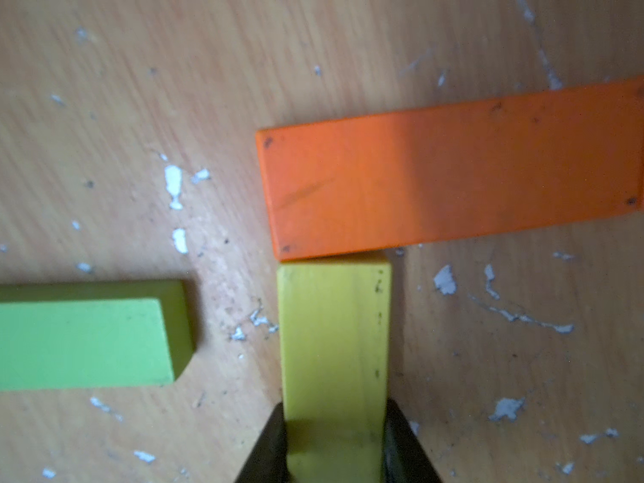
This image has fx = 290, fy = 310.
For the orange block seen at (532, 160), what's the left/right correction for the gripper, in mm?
Right 47 millimeters

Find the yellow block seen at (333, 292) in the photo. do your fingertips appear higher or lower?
Lower

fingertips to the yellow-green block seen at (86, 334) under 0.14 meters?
Yes

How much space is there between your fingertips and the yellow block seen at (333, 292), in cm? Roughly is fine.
5 centimeters

